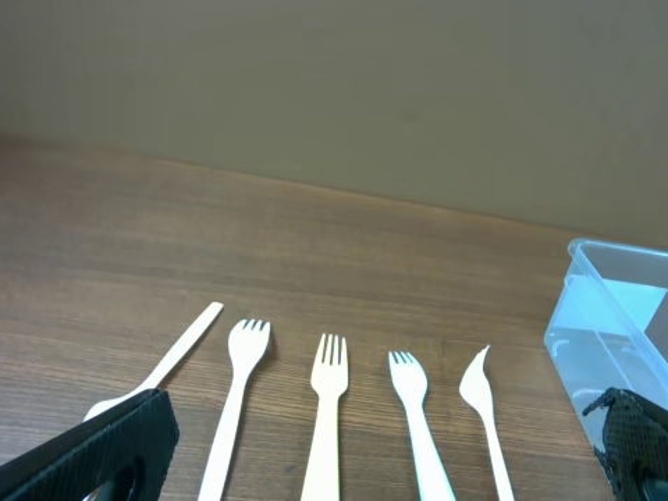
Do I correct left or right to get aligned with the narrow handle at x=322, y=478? Left.
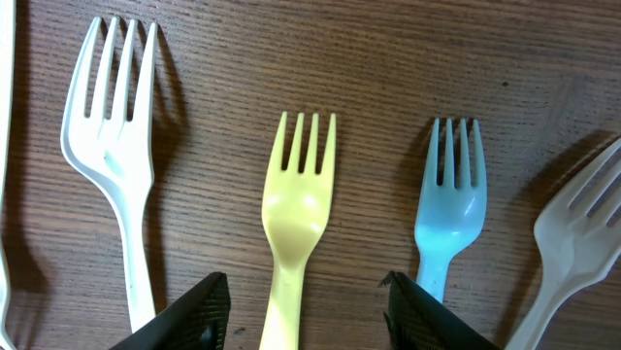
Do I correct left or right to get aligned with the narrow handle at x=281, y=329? Left.
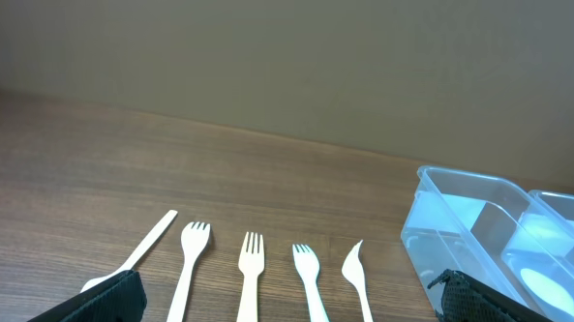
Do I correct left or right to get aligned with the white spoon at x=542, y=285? Right.
